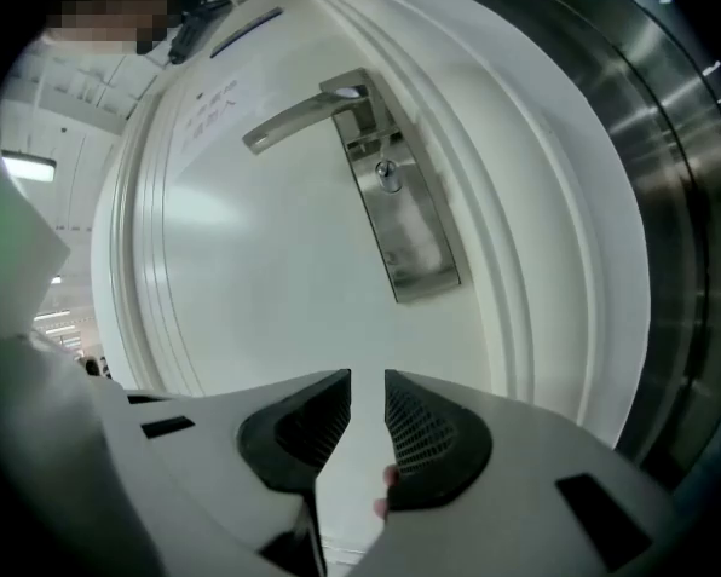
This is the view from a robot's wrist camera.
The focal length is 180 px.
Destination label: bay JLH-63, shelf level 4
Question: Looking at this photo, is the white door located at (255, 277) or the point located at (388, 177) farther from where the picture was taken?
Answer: The white door, by depth.

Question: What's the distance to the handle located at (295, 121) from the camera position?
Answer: Somewhere near 12.9 centimeters.

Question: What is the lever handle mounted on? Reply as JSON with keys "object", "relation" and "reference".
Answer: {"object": "lever handle", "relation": "on", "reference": "metal plate"}

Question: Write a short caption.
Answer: A gripper faces a closed white door with a metal lever handle.

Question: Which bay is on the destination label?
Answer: Bay JLH-63

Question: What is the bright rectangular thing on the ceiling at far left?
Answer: It is a ceiling light.

